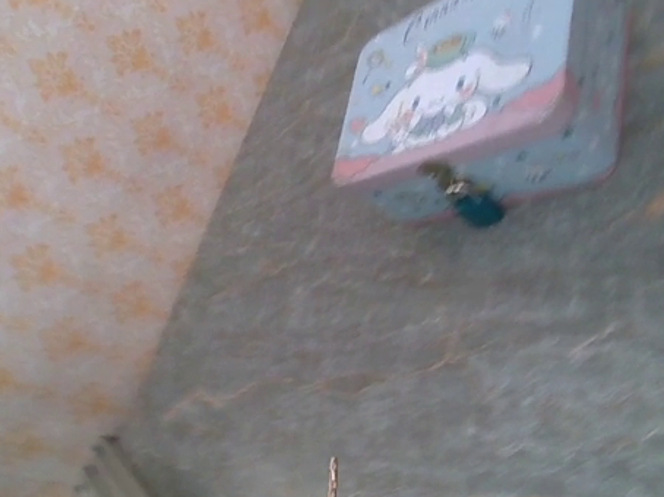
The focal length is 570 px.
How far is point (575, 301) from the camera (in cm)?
32.5
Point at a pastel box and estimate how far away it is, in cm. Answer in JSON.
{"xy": [496, 84], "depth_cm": 32.1}
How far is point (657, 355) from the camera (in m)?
0.283
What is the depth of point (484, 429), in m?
0.342
